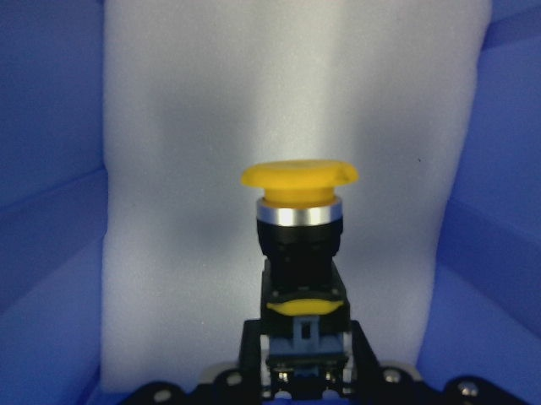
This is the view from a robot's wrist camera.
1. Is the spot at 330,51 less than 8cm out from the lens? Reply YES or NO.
NO
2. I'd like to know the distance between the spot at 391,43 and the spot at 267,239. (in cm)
That's roughly 11.5cm.
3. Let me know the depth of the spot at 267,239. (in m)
I'd say 0.130m.
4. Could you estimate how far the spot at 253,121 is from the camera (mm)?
Roughly 187mm from the viewpoint.
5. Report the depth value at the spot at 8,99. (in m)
Roughly 0.114m from the viewpoint.
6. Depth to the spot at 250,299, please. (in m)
0.210m, roughly.
